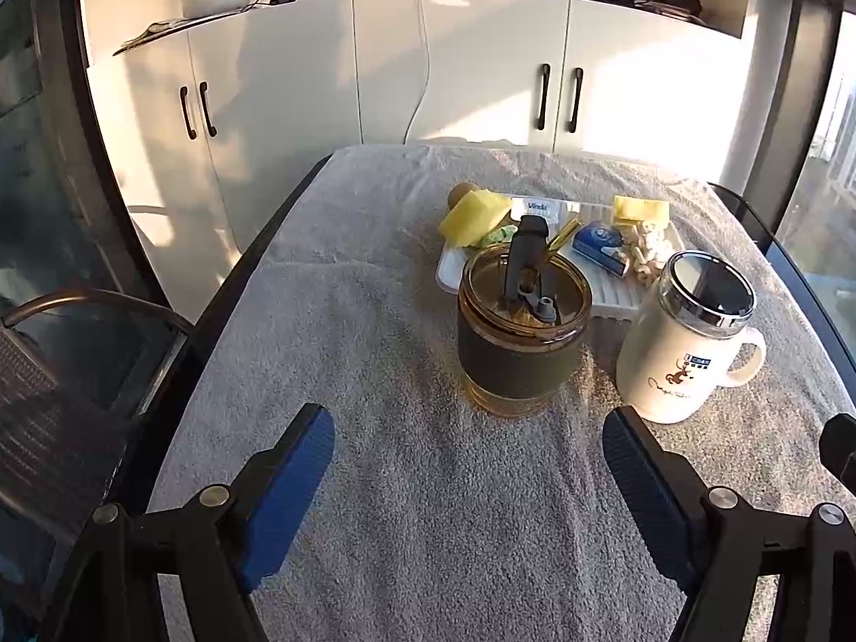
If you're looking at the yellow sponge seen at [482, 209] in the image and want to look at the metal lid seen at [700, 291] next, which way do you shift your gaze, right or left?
Right
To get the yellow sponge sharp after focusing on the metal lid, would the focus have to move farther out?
Yes
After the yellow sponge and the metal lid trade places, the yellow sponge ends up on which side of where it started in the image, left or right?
Right
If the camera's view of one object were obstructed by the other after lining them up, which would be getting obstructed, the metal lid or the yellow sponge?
The yellow sponge
